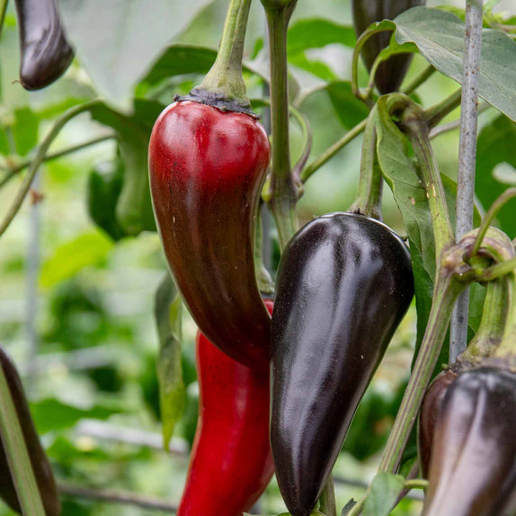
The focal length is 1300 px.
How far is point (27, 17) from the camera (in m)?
0.374
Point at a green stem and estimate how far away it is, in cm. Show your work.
Position in the image: (422, 370)
Edges: (353, 509), (452, 277)
Size in pixels = sqrt((452 - 353)**2 + (509 - 277)**2) = 252 px
True size ~ 6.1 cm
Depth = focal length * true size / size in pixels = 1300 * 6.1 / 252 = 31.5 cm
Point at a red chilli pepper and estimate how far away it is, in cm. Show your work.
Position in the image: (212, 218)
Edges: (194, 102), (237, 360)
Size in pixels = sqrt((237 - 194)**2 + (360 - 102)**2) = 262 px
True size ~ 6.8 cm
Depth = focal length * true size / size in pixels = 1300 * 6.8 / 262 = 33.7 cm
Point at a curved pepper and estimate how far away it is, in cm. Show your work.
Position in the image: (330, 340)
Edges: (289, 510), (360, 216)
Size in pixels = sqrt((360 - 289)**2 + (510 - 216)**2) = 302 px
True size ~ 7.7 cm
Depth = focal length * true size / size in pixels = 1300 * 7.7 / 302 = 33.1 cm
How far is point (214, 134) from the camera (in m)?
0.329
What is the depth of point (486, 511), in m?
0.282
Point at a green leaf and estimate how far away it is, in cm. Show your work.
Position in the image: (408, 208)
Edges: (383, 98), (422, 335)
Size in pixels = sqrt((422 - 383)**2 + (335 - 98)**2) = 240 px
True size ~ 6.4 cm
Depth = focal length * true size / size in pixels = 1300 * 6.4 / 240 = 34.7 cm
